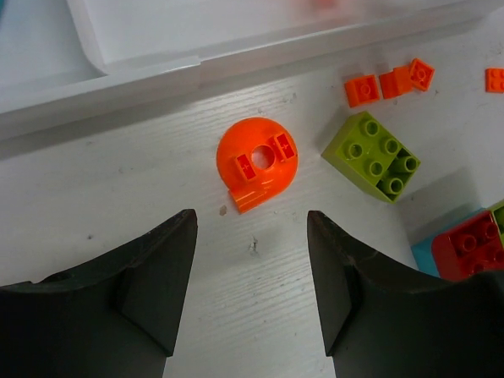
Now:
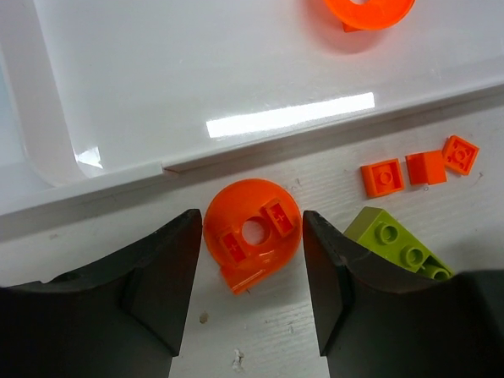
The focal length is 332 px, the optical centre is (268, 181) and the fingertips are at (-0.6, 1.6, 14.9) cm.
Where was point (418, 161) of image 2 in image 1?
[388, 77]
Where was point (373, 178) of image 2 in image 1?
[355, 90]
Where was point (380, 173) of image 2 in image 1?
[361, 86]
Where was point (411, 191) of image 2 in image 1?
[384, 103]
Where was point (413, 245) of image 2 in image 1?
[390, 137]
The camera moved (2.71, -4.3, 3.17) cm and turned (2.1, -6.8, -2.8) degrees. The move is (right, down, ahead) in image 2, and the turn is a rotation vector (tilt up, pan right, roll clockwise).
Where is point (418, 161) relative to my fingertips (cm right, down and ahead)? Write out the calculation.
Same point in image 1: (388, 77)
Lens distortion: small
Corrected for the turn = (388, 77) rotated by (-2.1, 6.8, 2.8) degrees = (438, 92)
Shift in y = 92 - 161 = -69 px
Pixels from centre = 92 - 181 = -89 px
Depth = (focal length × move down - pixels from centre × move ahead) / shift = (332 × (-4.3) - (-89) × 3.17) / (-69) = (-1427.6 - (-282.13)) / (-69) = -1145.47 / (-69) = 16.6 cm
Right of the camera = (x - centre x) × depth / focal length = (418 - 268) × 16.6 / 332 = 7.5 cm
Down from the camera = (y - centre y) × depth / focal length = (161 - 181) × 16.6 / 332 = -1.0 cm
From the fingertips = (right, down, depth) - fingertips = (7.5, -1.0, 16.6) - (-0.6, 1.6, 14.9) = (8.1, -2.6, 1.7) cm
Would the fingertips close on that exact spot? no
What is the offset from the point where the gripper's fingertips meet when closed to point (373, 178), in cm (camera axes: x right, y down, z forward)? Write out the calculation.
Same point in image 1: (355, 90)
Lens distortion: small
Corrected for the turn = (355, 90) rotated by (-2.1, 6.8, 2.8) degrees = (402, 105)
Shift in y = 105 - 178 = -73 px
Pixels from centre = 105 - 181 = -76 px
Depth = (focal length × move down - pixels from centre × move ahead) / shift = (332 × (-4.3) - (-76) × 3.17) / (-73) = (-1427.6 - (-240.92)) / (-73) = -1186.68 / (-73) = 16.3 cm
Right of the camera = (x - centre x) × depth / focal length = (373 - 268) × 16.3 / 332 = 5.2 cm
Down from the camera = (y - centre y) × depth / focal length = (178 - 181) × 16.3 / 332 = -0.1 cm
From the fingertips = (right, down, depth) - fingertips = (5.2, -0.1, 16.3) - (-0.6, 1.6, 14.9) = (5.8, -1.7, 1.4) cm
Would the fingertips close on that exact spot? no
